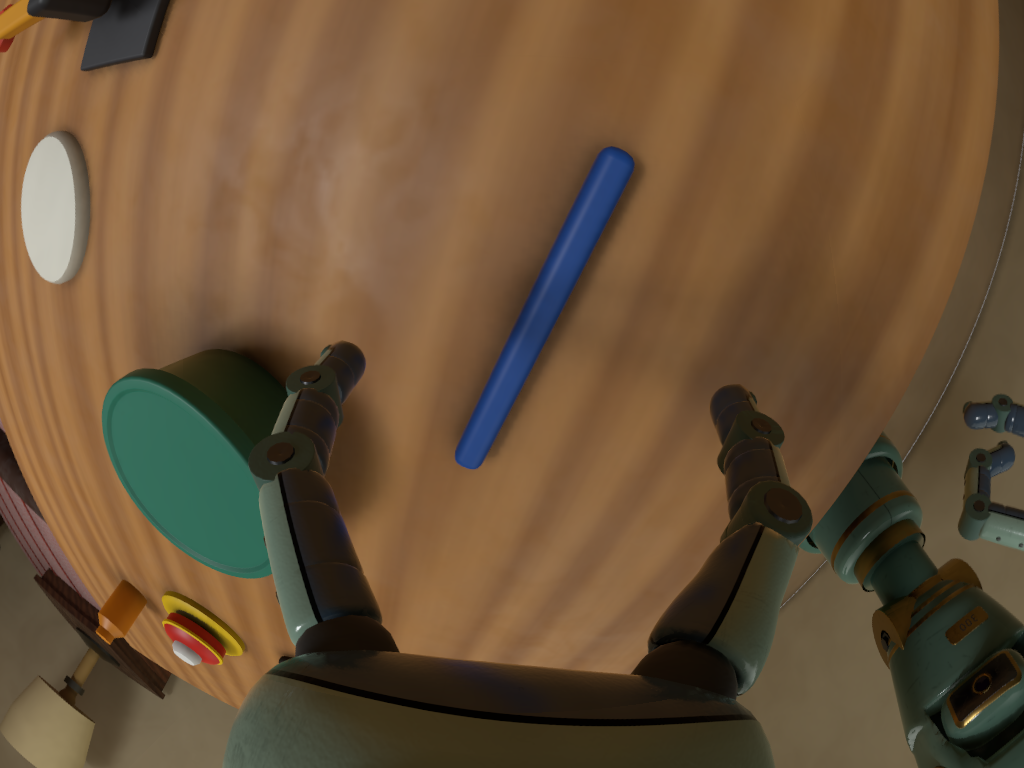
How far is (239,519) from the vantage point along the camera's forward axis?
5.77 inches

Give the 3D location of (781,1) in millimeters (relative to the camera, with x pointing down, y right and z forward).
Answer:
(-150, 106, 90)

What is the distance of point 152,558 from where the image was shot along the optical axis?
0.902 ft

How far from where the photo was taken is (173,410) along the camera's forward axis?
0.124 m

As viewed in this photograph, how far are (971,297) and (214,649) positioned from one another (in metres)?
2.168

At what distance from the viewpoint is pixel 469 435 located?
0.168m

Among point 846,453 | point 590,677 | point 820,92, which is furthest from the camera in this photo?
point 846,453

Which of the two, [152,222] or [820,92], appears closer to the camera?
[820,92]

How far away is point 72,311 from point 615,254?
32.9 cm

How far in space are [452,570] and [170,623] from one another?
0.348 metres

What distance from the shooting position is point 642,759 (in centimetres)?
2.1

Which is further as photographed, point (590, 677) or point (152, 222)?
point (152, 222)

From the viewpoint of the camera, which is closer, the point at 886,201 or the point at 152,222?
the point at 886,201

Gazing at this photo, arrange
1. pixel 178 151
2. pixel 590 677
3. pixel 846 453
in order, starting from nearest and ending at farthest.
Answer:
1. pixel 590 677
2. pixel 178 151
3. pixel 846 453

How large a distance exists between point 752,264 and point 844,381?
8.4 cm

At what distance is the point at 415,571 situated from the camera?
0.752ft

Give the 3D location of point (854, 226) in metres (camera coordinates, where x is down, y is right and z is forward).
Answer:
(-0.067, 0.147, 0.128)

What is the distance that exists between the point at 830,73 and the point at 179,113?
0.280 meters

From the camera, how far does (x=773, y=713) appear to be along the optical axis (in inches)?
49.78

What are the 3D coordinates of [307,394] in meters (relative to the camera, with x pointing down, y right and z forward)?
(0.002, -0.038, 0.071)

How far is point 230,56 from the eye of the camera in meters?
0.109

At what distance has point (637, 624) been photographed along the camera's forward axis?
24.7 cm

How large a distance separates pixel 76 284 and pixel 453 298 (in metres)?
0.255
